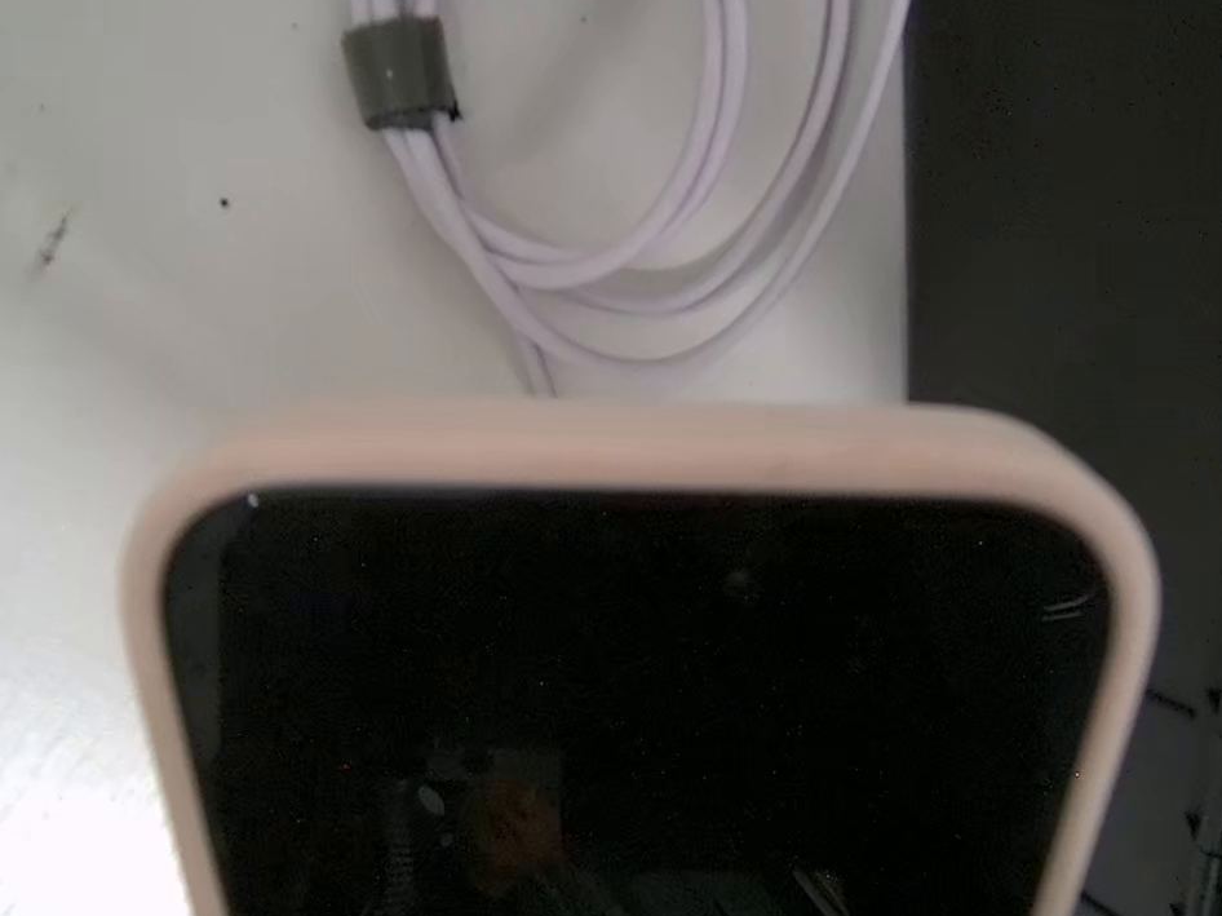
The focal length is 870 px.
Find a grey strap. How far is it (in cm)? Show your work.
Pixel: (399, 69)
Opposite edges: (351, 84), (448, 65)
Span in pixels = √((448 − 351)² + (84 − 65)²) = 99 px
Real span ≈ 1.6 cm
Distance = focal length × real span ÷ span in pixels = 870 × 1.6 ÷ 99 = 14.1 cm
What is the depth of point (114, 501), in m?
0.144
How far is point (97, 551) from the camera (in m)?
0.144
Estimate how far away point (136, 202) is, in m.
0.134
